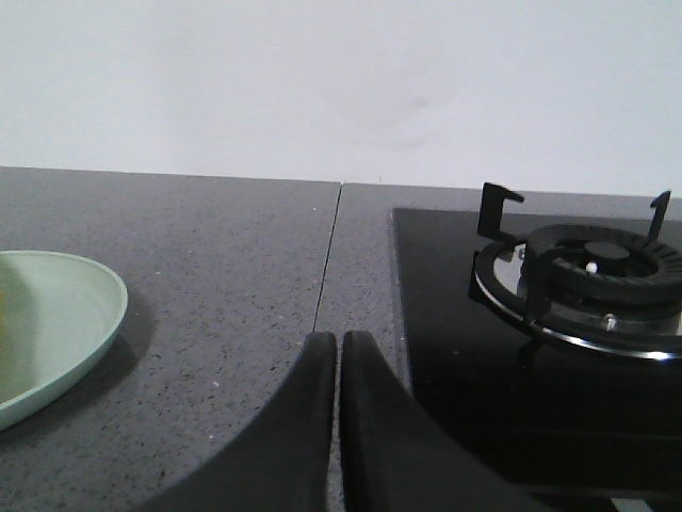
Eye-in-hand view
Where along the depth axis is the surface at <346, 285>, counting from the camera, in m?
0.413m.
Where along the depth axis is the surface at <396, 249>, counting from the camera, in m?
0.484m.
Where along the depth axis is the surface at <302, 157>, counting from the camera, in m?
0.657m.
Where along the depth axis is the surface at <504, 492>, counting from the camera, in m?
0.063m.
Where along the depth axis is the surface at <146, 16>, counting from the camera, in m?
0.584m.
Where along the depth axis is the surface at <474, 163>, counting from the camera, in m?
0.662m.
